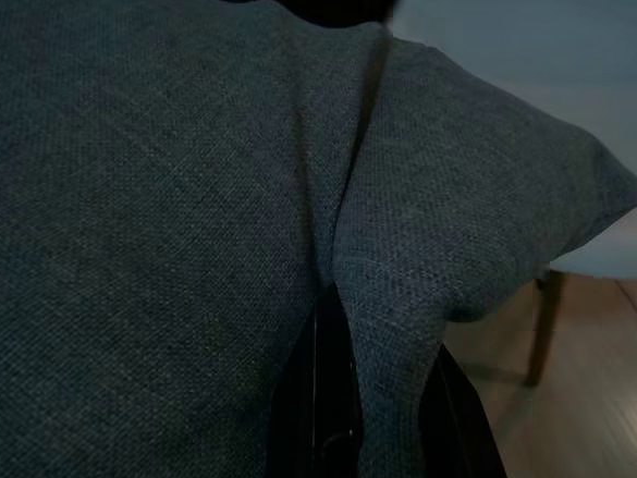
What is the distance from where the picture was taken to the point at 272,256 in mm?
96

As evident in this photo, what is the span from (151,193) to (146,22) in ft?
0.193

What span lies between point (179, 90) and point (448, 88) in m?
0.071

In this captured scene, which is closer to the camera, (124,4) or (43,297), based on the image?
(43,297)

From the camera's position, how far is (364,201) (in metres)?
0.094

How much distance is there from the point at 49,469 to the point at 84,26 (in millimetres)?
103

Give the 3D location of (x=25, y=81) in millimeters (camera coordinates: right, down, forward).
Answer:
(-67, -36, 101)

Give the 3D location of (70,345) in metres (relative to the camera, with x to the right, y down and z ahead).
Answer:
(-0.041, 0.018, 0.074)

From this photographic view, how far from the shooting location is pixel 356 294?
0.079 m

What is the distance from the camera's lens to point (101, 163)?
0.092m

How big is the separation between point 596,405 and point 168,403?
0.767 m

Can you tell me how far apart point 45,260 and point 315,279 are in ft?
0.174

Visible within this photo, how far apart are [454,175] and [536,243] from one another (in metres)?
0.023

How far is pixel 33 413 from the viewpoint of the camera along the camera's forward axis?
0.068 metres

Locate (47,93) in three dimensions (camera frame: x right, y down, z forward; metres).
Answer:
(-0.061, -0.033, 0.100)

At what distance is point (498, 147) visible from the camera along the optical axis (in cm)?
10.7

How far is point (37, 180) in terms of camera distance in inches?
3.45

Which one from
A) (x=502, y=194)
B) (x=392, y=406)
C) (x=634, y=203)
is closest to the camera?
(x=392, y=406)

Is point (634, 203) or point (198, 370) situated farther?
point (634, 203)

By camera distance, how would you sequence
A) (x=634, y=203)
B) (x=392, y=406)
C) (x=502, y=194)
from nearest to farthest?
1. (x=392, y=406)
2. (x=502, y=194)
3. (x=634, y=203)

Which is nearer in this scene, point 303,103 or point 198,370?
point 198,370

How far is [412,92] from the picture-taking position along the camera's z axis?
0.119 meters

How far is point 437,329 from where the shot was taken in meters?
0.071
